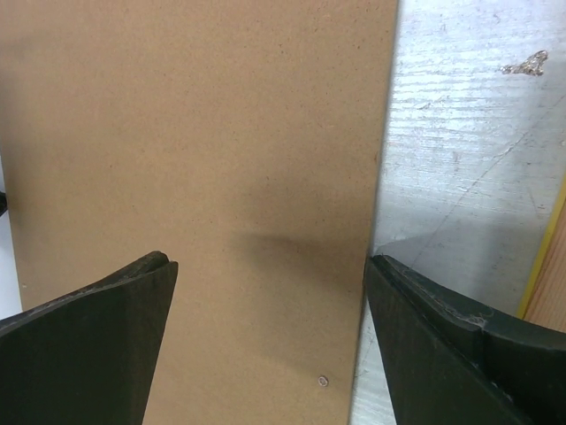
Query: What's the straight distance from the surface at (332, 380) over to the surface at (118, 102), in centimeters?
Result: Going straight from the surface at (332, 380) to the surface at (118, 102) covers 18.4 cm.
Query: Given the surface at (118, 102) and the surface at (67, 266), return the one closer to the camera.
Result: Of the surface at (118, 102) and the surface at (67, 266), the shallower in depth is the surface at (118, 102).
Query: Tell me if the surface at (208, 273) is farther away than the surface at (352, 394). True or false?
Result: true
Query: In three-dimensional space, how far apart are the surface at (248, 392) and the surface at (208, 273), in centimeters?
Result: The straight-line distance between the surface at (248, 392) and the surface at (208, 273) is 6.8 cm.
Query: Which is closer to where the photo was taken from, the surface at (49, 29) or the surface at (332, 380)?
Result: In the depth comparison of the surface at (49, 29) and the surface at (332, 380), the closer one is the surface at (332, 380).
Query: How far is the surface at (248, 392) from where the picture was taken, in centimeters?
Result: The distance from the camera to the surface at (248, 392) is 20.6 cm.
